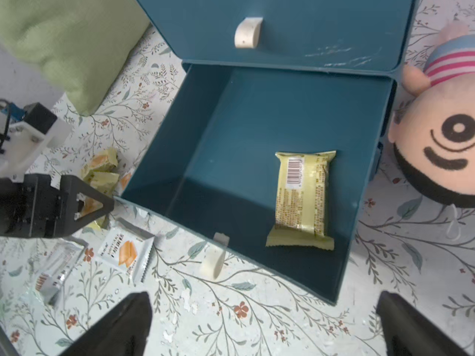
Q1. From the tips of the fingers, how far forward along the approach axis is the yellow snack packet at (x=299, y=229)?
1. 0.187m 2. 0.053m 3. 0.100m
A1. 3.

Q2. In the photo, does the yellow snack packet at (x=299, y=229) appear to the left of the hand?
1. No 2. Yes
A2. 1.

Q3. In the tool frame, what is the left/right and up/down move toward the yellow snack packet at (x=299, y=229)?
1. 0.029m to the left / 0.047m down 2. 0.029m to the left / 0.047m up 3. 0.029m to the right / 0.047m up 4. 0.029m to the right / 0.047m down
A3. 4.

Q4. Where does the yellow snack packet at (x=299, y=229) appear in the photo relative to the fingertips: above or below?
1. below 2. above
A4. 2.

